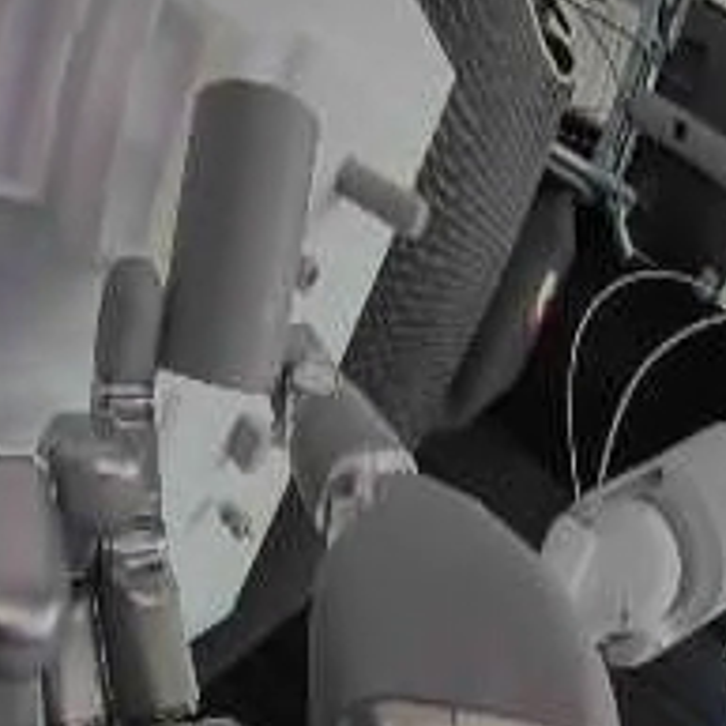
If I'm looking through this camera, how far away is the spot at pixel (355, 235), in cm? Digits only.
28.0
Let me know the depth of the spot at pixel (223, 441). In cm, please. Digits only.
25.7
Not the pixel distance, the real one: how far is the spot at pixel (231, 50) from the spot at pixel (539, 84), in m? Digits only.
0.463
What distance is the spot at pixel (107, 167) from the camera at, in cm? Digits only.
12.4
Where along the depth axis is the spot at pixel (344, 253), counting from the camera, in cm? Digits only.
27.8
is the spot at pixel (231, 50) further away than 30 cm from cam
no
